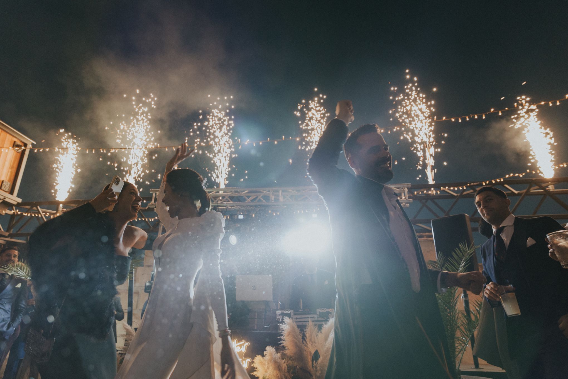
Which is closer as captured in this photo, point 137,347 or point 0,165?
point 137,347

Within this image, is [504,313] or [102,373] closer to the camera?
[102,373]

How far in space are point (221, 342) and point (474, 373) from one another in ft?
9.29

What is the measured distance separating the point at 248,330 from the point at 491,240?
3.23m

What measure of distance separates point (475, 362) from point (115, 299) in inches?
242

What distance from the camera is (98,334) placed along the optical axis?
6.26ft

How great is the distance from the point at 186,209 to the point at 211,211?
18 cm

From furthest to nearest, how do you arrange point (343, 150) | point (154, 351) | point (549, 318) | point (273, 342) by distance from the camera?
point (273, 342), point (549, 318), point (343, 150), point (154, 351)

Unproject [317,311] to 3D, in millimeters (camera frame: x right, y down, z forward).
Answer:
(969, 3510, 8539)

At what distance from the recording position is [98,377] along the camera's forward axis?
181 cm

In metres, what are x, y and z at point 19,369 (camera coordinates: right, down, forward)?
(-4.40, 2.99, 4.91)

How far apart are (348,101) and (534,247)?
7.62 ft

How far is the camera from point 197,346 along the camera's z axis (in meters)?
1.75

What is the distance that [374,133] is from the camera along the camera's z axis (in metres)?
1.85

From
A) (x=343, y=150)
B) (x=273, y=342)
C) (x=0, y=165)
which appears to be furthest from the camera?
(x=0, y=165)

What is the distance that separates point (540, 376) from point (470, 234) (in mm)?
1906

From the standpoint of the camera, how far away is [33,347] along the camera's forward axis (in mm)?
1759

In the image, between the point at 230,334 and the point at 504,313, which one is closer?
the point at 230,334

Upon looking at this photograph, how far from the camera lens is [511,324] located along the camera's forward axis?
2598 mm

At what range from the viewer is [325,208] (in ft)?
36.5

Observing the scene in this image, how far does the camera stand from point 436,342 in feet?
4.36

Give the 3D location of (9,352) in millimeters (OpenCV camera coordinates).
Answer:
(-4818, 2853, 5191)

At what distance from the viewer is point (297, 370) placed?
103 inches
